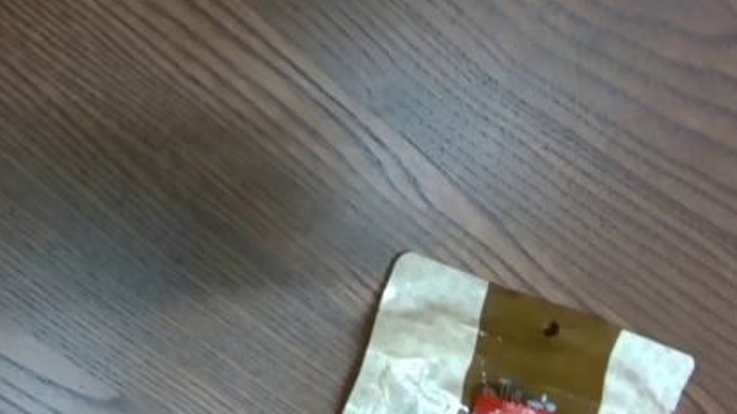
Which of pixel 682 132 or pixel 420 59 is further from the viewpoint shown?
pixel 682 132

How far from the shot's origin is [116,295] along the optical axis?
9.03 inches

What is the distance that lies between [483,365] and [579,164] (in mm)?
94

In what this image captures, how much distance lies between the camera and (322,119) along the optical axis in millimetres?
231

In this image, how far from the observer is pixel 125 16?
0.691 ft

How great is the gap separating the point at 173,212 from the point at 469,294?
5.12 inches

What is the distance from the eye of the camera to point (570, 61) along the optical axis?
245 mm

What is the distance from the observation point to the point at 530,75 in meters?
0.243

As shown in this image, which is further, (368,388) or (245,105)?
(368,388)

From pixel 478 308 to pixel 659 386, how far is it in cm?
10.1

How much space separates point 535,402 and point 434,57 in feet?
0.495

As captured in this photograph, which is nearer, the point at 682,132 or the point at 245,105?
the point at 245,105

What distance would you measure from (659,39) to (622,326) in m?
0.124

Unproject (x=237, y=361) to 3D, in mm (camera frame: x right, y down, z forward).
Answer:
(-58, 68, 244)

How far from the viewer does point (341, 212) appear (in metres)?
0.240

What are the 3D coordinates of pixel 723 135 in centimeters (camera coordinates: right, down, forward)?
(15.0, -2.9, 26.4)

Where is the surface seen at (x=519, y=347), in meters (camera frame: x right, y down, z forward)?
(0.065, 0.062, 0.257)

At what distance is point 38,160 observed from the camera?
214mm

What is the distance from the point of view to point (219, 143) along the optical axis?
225 millimetres

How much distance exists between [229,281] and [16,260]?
0.286 feet

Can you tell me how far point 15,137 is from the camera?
211mm
